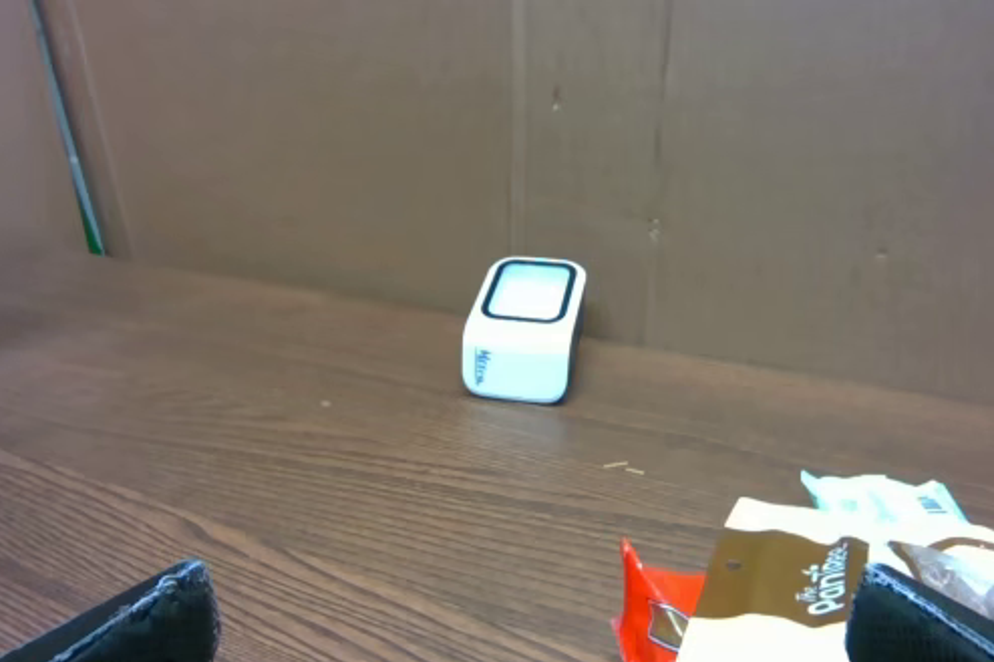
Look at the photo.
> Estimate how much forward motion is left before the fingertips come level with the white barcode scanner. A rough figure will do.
43 centimetres.
